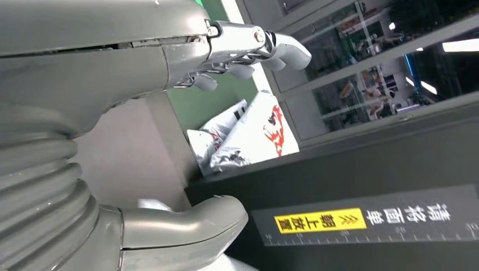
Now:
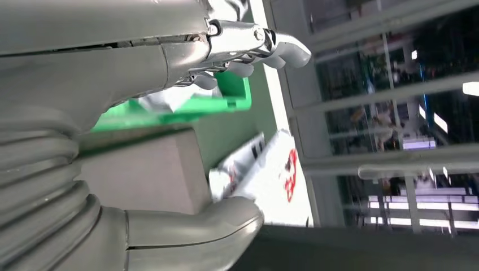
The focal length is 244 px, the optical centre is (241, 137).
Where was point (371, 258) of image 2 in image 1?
[358, 158]
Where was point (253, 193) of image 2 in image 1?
[237, 146]
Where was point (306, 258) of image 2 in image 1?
[293, 180]
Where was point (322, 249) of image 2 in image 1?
[307, 166]
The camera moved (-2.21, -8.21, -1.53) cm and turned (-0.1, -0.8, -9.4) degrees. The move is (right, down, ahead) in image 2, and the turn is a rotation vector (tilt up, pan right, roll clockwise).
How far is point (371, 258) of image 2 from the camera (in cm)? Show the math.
In image 1: (358, 158)
Lens distortion: small
Corrected for the turn = (358, 158) rotated by (0.1, 0.8, 9.4) degrees = (357, 177)
Parallax in y = 177 − 258 = -81 px
Pixels from centre = 177 − 137 = 40 px
Depth = (focal length × move down − pixels from centre × move ahead) ÷ parallax = (244 × (-8.21) − 40 × (-1.53)) ÷ (-81) = (-2003.24 − (-61.2)) ÷ (-81) = -1942.04 ÷ (-81) = 24.0 cm
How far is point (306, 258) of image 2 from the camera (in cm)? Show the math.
In image 1: (293, 180)
Lens distortion: small
Corrected for the turn = (293, 180) rotated by (0.1, 0.8, 9.4) degrees = (289, 188)
Parallax in y = 188 − 258 = -70 px
Pixels from centre = 188 − 137 = 51 px
Depth = (focal length × move down − pixels from centre × move ahead) ÷ parallax = (244 × (-8.21) − 51 × (-1.53)) ÷ (-70) = (-2003.24 − (-78.03)) ÷ (-70) = -1925.21 ÷ (-70) = 27.5 cm
